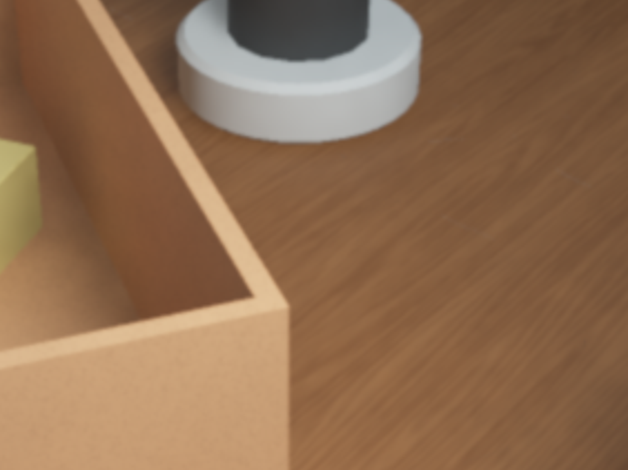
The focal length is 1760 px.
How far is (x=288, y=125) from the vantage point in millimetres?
887

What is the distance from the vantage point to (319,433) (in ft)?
2.326

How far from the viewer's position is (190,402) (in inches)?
22.97

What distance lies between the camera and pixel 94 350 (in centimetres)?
55.8

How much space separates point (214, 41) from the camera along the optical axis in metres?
0.916

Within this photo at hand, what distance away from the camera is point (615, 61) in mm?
976
